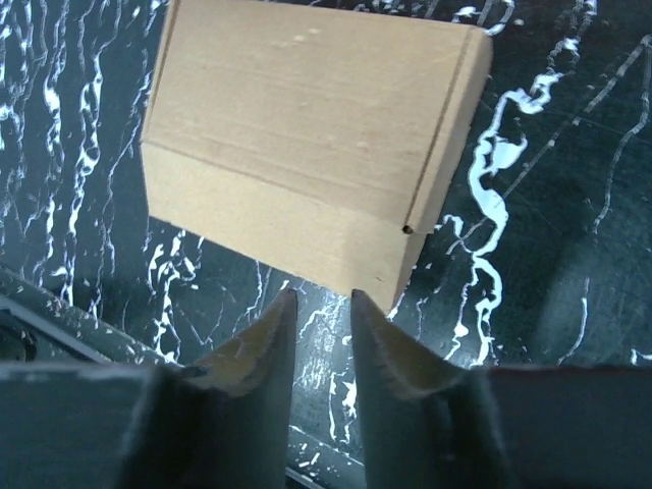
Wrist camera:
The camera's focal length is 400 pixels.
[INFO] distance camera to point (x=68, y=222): 0.357m
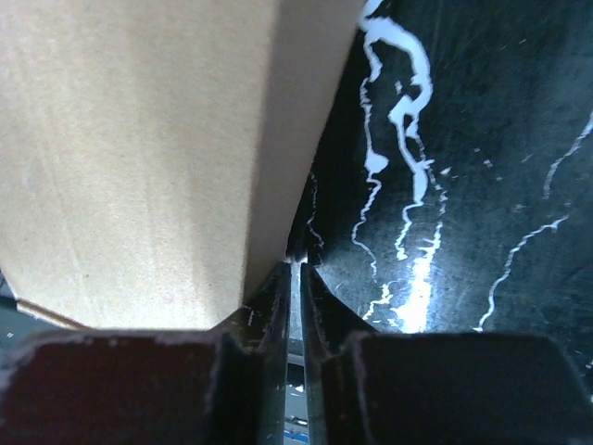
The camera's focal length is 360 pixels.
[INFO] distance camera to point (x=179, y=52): 0.076m
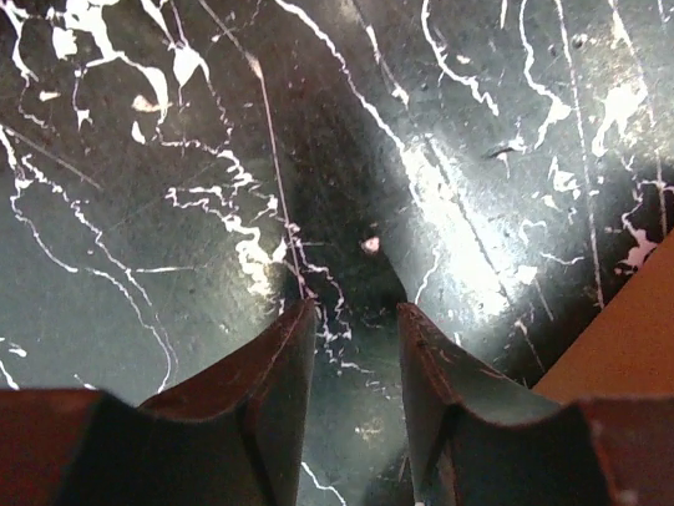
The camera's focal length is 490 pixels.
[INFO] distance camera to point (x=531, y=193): 0.142m
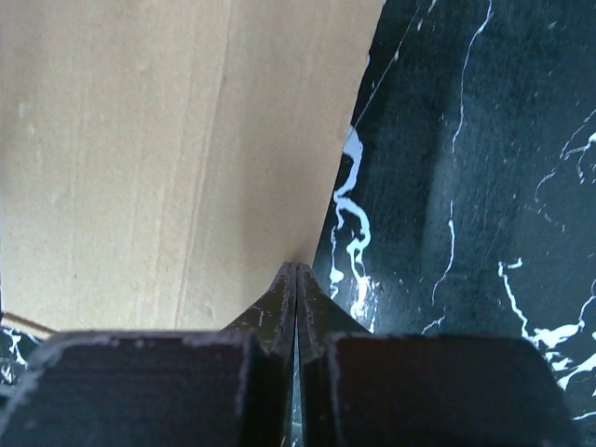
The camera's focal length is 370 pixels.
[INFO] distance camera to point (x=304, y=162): 0.169m
